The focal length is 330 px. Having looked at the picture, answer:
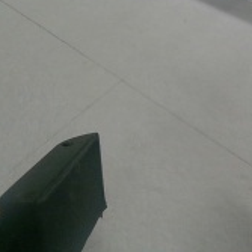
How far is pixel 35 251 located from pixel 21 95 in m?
0.126

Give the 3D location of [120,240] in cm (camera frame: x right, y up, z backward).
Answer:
(-0.2, -4.6, -13.3)

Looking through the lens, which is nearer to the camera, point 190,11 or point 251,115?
point 251,115

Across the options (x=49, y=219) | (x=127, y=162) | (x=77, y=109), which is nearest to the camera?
(x=49, y=219)

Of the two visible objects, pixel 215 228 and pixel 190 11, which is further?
pixel 190 11

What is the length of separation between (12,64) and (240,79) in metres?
0.126

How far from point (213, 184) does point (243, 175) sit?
0.048ft

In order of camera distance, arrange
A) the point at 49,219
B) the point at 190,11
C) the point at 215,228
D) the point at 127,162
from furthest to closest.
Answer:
1. the point at 190,11
2. the point at 127,162
3. the point at 215,228
4. the point at 49,219

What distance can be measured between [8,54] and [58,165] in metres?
0.140

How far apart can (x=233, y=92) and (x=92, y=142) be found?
0.100 m

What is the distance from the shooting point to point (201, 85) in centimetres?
17.3

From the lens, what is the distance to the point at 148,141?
157 mm

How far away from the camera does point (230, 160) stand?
145 millimetres

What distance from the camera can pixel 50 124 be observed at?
0.171 meters

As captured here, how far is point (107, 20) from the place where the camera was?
212 mm

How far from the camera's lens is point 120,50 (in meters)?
0.195

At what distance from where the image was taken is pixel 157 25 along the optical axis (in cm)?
20.5

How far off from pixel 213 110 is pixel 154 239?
0.070 metres

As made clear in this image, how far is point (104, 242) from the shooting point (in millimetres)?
134

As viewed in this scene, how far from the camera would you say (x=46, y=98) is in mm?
181

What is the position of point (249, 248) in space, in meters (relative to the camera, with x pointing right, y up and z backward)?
(0.049, -0.049, -0.122)

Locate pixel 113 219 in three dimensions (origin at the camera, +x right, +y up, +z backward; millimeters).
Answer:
(-4, -39, -138)

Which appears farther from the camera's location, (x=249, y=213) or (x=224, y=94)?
(x=224, y=94)
